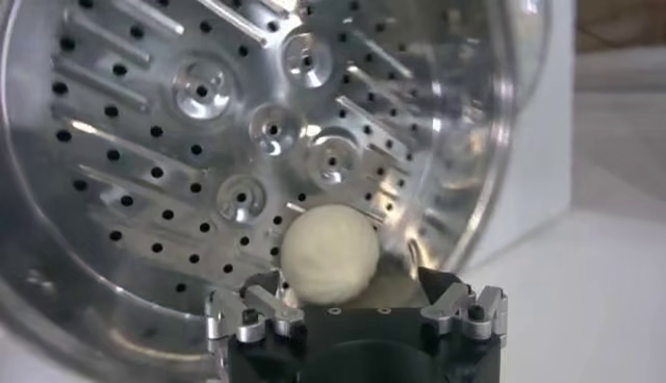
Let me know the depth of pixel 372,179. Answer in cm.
27.8
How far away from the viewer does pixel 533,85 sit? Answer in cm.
55.0
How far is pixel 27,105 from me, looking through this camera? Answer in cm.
17.5
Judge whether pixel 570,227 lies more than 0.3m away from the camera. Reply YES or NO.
YES.
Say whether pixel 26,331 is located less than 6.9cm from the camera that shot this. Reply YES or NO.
NO.
